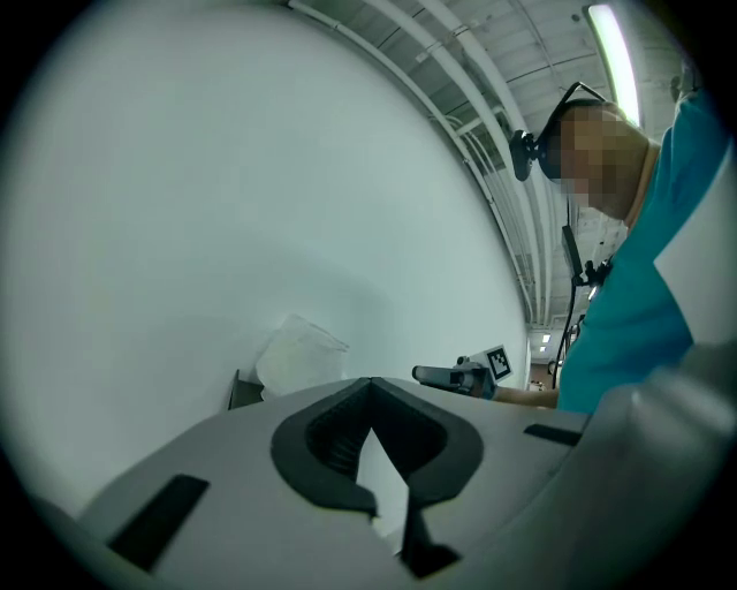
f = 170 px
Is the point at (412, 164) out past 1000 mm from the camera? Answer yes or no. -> No
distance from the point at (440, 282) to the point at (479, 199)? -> 976 mm
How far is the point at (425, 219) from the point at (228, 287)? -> 567 mm
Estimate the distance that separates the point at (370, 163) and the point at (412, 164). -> 234 mm
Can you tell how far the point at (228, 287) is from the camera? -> 209 mm
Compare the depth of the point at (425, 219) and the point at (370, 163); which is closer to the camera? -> The point at (370, 163)
